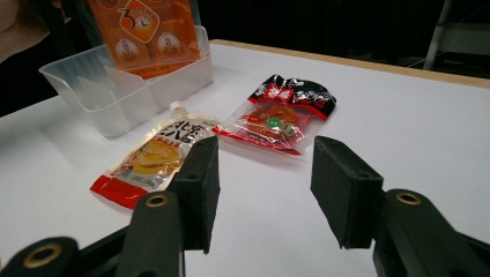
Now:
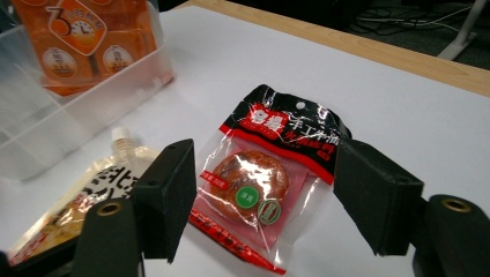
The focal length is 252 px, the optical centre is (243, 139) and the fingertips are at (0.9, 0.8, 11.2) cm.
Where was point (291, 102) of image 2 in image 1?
[294, 82]
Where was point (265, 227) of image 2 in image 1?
[286, 137]
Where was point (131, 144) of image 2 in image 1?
[185, 112]
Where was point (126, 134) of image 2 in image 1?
[182, 106]
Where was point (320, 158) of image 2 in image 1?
[317, 106]
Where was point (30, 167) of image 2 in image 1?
[114, 130]
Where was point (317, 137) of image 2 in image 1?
[314, 98]
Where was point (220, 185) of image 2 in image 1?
[255, 120]
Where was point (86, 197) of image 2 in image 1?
[160, 136]
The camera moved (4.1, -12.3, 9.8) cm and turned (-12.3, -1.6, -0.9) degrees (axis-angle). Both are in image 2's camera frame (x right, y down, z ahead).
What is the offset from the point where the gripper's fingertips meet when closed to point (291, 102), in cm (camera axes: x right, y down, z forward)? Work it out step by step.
Match in image 1: (294, 82)
Lens distortion: small
Without the rotation = (294, 82) rotated by (12.3, 1.6, 0.9) degrees = (307, 22)
Disparity in y = 22 - 102 = -80 px
Pixels from centre = 22 - 139 = -117 px
Depth = (focal length × move down - pixels from centre × move ahead) / disparity = (252 × (-12.3) - (-117) × 9.8) / (-80) = (-3099.6 - (-1146.6)) / (-80) = -1953 / (-80) = 24.4 cm
Right of the camera = (x - centre x) × depth / focal length = (291 - 243) × 24.4 / 252 = 4.6 cm
Down from the camera = (y - centre y) × depth / focal length = (102 - 139) × 24.4 / 252 = -3.6 cm
Offset = (right, down, depth) - fingertips = (4.6, -3.6, 24.4) - (0.9, 0.8, 11.2) = (3.7, -4.4, 13.2) cm
Between the fingers? no
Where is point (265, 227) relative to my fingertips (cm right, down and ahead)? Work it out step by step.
Match in image 1: (286, 137)
Lens distortion: small
Without the rotation = (286, 137) rotated by (12.3, 1.6, 0.9) degrees = (295, 83)
Disparity in y = 83 - 227 = -144 px
Pixels from centre = 83 - 139 = -56 px
Depth = (focal length × move down - pixels from centre × move ahead) / disparity = (252 × (-12.3) - (-56) × 9.8) / (-144) = (-3099.6 - (-548.8)) / (-144) = -2550.8 / (-144) = 17.7 cm
Right of the camera = (x - centre x) × depth / focal length = (265 - 243) × 17.7 / 252 = 1.5 cm
Down from the camera = (y - centre y) × depth / focal length = (227 - 139) × 17.7 / 252 = 6.2 cm
Offset = (right, down, depth) - fingertips = (1.5, 6.2, 17.7) - (0.9, 0.8, 11.2) = (0.6, 5.4, 6.5) cm
Between the fingers? no
